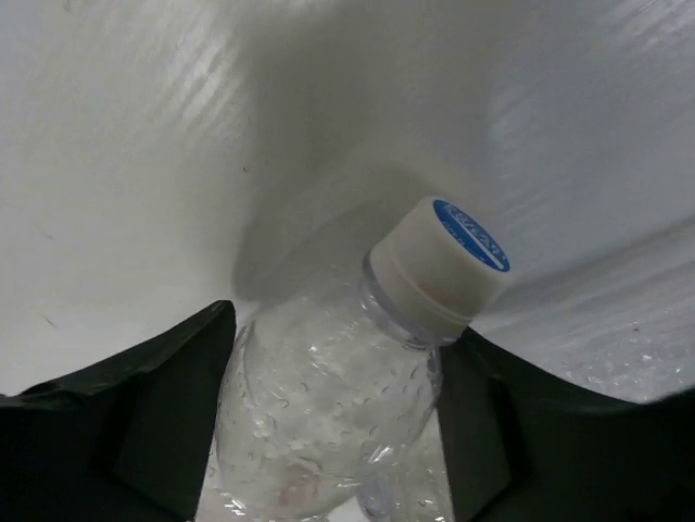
the white cap @ column 440, row 261 horizontal offset from tool tip:
2.7 cm right
